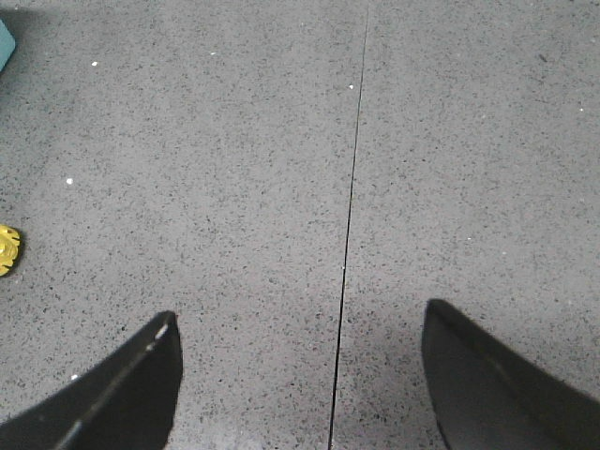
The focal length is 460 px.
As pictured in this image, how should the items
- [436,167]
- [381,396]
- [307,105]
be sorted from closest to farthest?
[381,396], [436,167], [307,105]

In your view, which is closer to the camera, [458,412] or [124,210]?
[458,412]

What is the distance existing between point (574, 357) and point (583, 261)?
0.245 ft

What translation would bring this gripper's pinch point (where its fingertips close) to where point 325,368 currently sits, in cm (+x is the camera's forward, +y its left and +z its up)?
(21.6, -1.8, -7.9)

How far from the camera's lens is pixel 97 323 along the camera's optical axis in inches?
14.15

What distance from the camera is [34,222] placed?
40.4 cm

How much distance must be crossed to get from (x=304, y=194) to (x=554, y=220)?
201mm

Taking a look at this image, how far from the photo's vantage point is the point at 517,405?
0.070 m

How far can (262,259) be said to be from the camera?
37.3 cm

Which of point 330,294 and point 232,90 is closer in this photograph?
point 330,294

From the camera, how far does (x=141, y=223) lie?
39.6 cm

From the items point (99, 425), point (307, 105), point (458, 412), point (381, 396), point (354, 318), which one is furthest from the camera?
point (307, 105)

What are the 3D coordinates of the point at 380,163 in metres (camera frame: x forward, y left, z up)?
(0.405, -0.073, 0.044)

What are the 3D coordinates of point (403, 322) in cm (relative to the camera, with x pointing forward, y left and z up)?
(34.3, -7.9, -8.0)

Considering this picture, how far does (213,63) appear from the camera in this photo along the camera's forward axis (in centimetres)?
47.1

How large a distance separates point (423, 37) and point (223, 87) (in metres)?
0.206

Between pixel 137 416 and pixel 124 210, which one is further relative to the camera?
pixel 124 210

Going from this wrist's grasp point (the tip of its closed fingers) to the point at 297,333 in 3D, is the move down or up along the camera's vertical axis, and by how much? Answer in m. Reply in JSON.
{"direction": "down", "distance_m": 0.057}

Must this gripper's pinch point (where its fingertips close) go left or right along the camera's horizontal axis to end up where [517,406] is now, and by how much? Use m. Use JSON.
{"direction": "right", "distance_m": 0.030}

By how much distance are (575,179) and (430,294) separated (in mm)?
160

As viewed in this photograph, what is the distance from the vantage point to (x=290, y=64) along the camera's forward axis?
463 millimetres

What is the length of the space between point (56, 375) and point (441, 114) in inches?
15.02

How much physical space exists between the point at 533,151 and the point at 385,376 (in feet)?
0.755

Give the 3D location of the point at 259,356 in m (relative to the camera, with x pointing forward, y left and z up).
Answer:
(0.340, 0.028, -0.105)

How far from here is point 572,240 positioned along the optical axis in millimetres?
361

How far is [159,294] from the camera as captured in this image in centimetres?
36.6

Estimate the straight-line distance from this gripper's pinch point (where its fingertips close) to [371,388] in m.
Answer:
0.232
